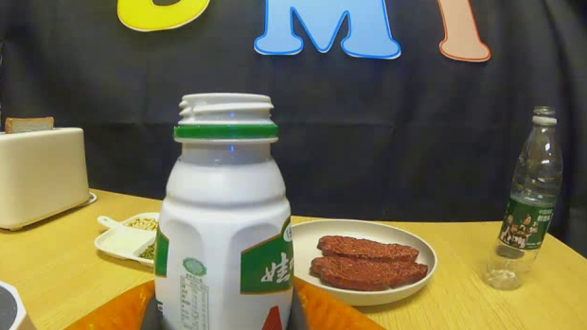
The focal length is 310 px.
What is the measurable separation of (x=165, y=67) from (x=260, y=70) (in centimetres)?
26.6

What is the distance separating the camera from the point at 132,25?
0.74 m

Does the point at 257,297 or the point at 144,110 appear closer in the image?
the point at 257,297

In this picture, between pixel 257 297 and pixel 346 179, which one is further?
pixel 346 179

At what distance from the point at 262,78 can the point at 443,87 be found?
462 millimetres

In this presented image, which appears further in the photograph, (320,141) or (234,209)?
(320,141)

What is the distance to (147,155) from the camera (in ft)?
2.56

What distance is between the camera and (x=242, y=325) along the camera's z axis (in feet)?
0.32

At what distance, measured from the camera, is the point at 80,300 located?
23.8 centimetres

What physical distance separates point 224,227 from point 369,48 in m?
0.73

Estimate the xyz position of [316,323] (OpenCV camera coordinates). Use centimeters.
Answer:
(1.2, 6.8, 10.4)

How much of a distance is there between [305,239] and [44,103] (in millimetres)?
1044

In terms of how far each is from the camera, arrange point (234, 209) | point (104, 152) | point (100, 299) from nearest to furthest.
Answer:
point (234, 209), point (100, 299), point (104, 152)

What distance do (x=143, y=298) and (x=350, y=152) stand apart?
66.9 cm

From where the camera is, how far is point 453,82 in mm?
702

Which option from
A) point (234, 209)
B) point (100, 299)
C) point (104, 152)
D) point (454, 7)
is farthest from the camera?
point (104, 152)

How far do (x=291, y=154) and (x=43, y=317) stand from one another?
63.8 centimetres

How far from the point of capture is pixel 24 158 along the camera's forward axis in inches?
15.18

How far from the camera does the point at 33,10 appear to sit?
783 millimetres

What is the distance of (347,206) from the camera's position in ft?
2.50

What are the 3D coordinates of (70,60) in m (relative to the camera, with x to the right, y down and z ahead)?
(-0.723, -0.413, 0.783)

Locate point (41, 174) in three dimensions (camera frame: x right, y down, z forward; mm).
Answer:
(-449, 21, 425)

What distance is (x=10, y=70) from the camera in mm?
823
